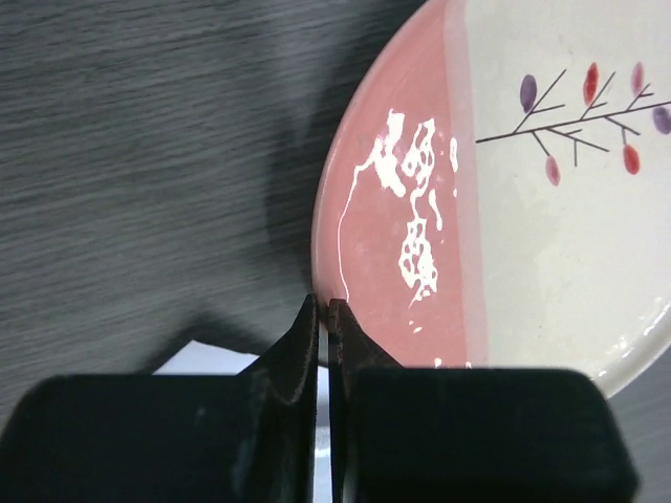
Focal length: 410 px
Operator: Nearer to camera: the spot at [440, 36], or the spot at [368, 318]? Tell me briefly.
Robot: the spot at [440, 36]
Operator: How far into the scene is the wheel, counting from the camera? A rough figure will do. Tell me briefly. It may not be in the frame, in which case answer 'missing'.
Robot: missing
